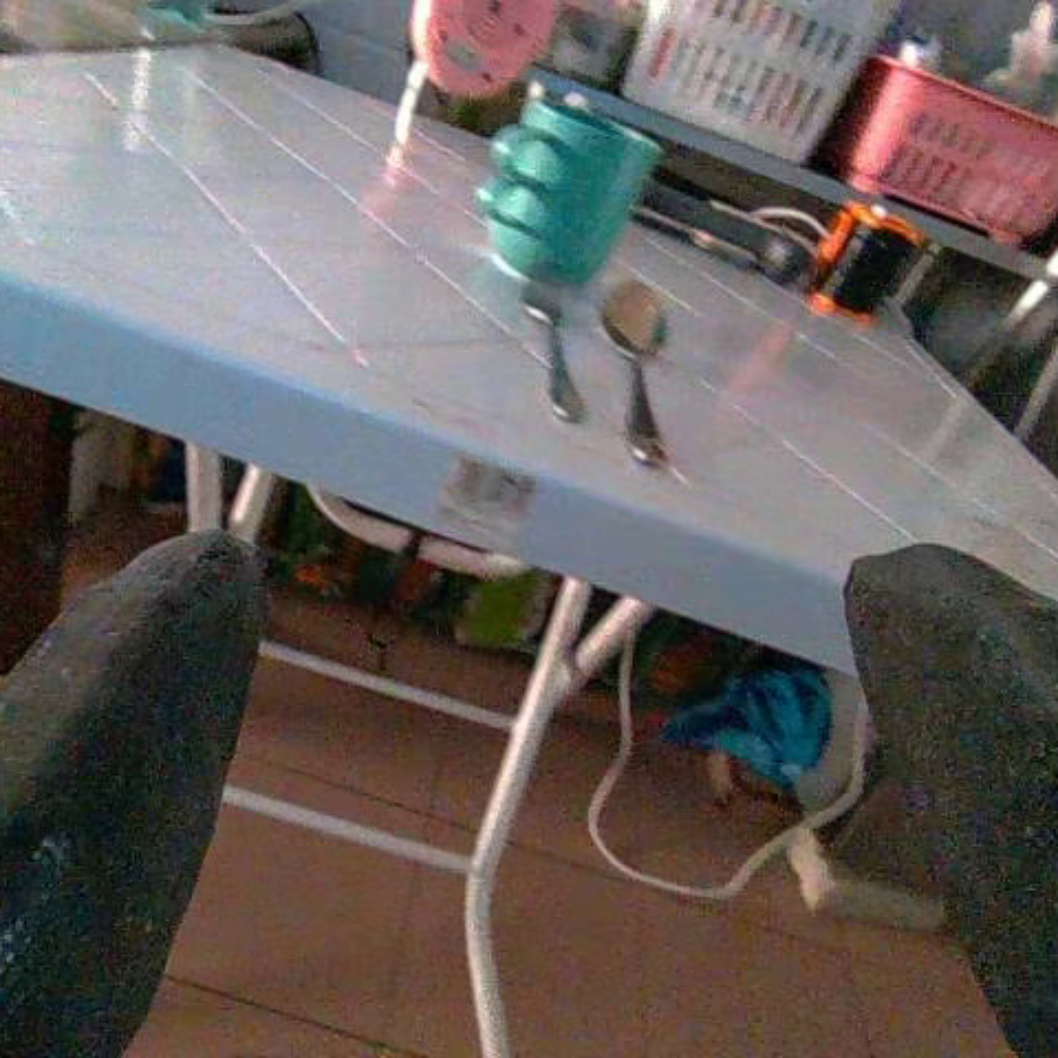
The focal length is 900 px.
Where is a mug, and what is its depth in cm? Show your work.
Location: (576, 166)
Opposite edges: (494, 160), (622, 224)
Apparent size = sqrt((622 - 494)^2 + (224 - 160)^2) = 143 px
True size: about 8.3 cm
Distance from the camera = focal length * true size / apparent size = 900 * 8.3 / 143 = 52.2 cm
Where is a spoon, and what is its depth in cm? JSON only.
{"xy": [633, 318], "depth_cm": 48.9}
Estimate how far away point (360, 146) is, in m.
0.720
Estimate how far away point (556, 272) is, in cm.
52.5
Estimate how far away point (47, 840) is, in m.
0.057
